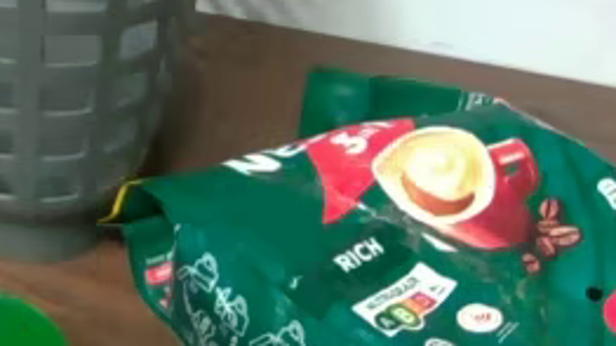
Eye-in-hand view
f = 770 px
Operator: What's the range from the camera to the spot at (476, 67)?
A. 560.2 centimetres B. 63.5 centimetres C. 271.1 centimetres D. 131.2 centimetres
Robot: B
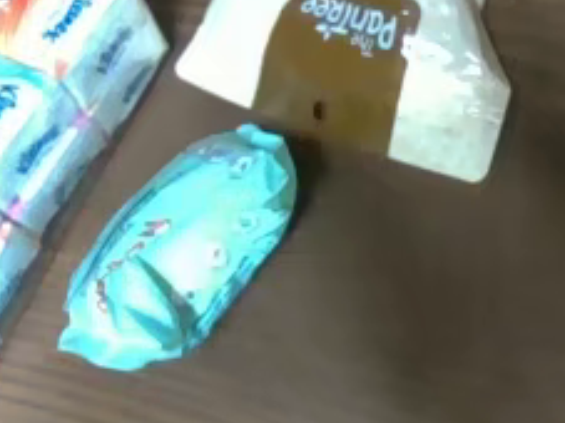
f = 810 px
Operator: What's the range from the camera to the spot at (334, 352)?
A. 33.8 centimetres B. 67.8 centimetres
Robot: A
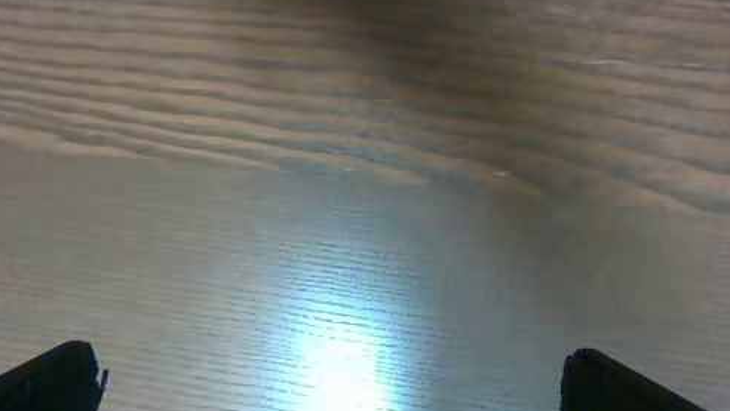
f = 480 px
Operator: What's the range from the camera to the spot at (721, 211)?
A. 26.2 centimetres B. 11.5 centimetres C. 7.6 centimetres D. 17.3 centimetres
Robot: A
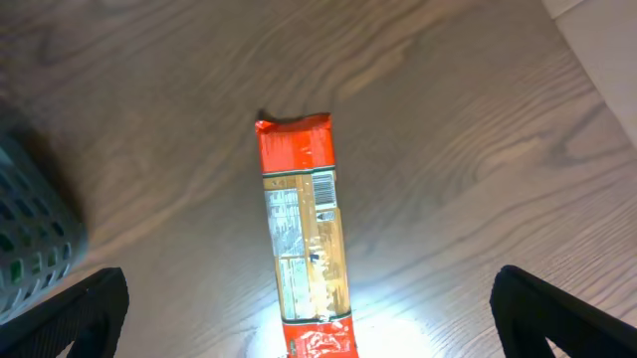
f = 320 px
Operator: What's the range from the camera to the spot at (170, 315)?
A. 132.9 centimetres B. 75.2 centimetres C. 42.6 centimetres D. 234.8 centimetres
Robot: C
